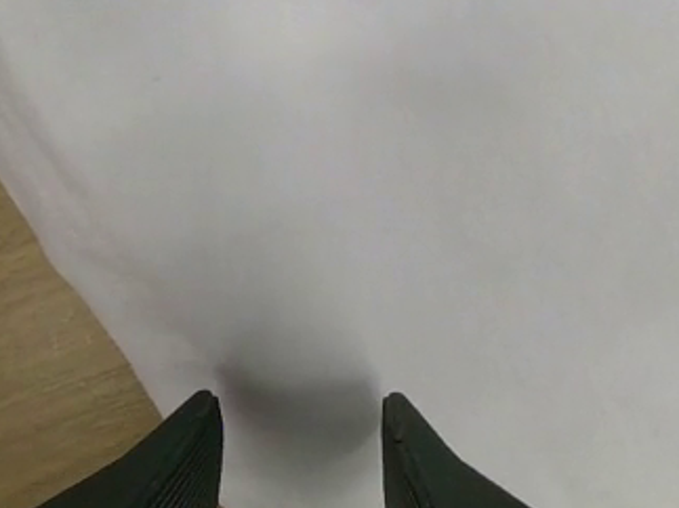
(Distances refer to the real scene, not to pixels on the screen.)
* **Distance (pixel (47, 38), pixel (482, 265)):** 9 centimeters
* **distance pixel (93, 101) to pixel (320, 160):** 4 centimeters
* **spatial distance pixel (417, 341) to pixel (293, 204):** 4 centimeters
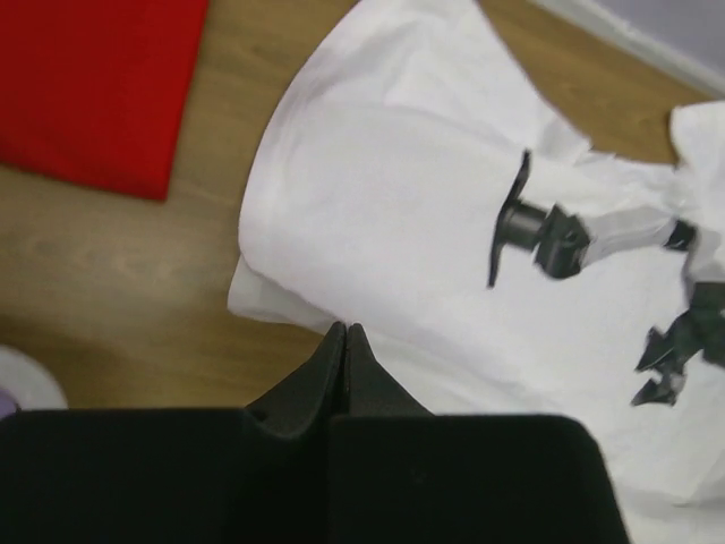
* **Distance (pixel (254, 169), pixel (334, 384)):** 26 centimeters
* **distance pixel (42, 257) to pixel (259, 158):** 16 centimeters
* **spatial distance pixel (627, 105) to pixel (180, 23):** 43 centimeters
